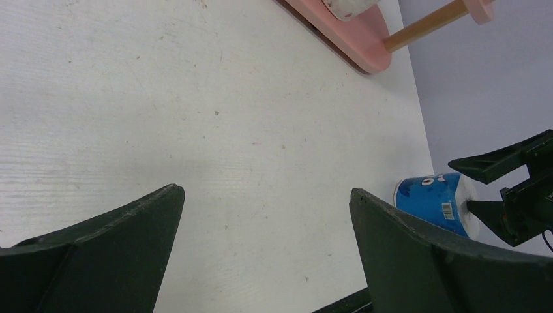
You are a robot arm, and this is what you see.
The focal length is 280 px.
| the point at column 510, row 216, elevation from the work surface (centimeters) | 17 |
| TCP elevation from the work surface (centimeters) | 12 |
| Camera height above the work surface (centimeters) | 24 |
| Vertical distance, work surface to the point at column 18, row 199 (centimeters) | 0 |
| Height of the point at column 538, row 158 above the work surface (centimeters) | 20 |
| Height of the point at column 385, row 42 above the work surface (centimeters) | 3 |
